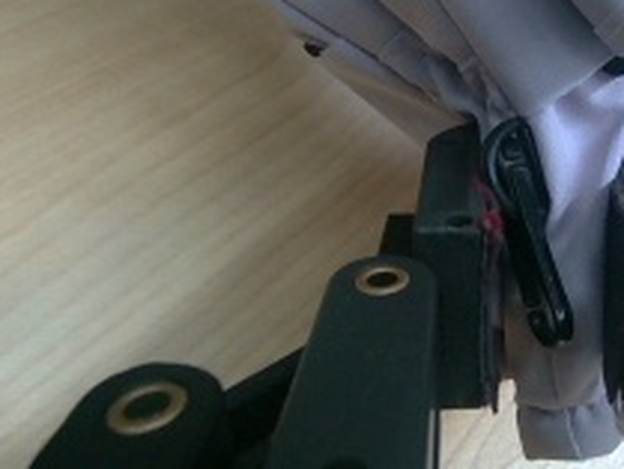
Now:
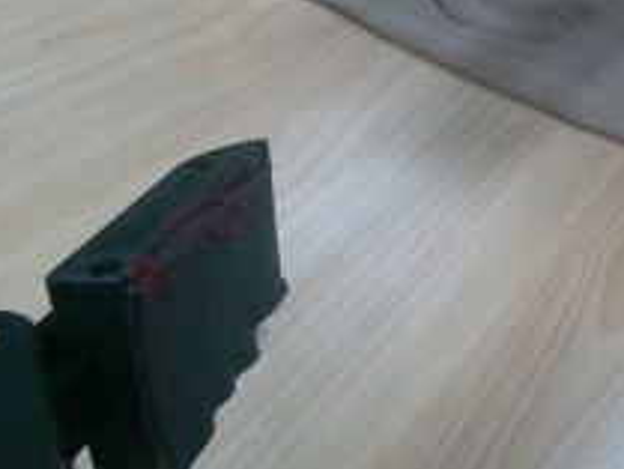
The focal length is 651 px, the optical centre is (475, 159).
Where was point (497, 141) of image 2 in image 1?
hidden
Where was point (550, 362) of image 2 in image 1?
hidden
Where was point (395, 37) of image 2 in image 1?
out of view
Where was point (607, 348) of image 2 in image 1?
hidden
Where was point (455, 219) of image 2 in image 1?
hidden
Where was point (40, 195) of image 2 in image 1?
out of view
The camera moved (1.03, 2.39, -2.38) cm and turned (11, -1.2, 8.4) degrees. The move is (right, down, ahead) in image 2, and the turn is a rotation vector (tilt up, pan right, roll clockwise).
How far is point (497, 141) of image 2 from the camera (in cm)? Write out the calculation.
In image 1: hidden, so can't triangulate
Estimated depth ≈ 24.6 cm
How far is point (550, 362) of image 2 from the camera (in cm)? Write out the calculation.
In image 1: hidden, so can't triangulate
Estimated depth ≈ 19.3 cm
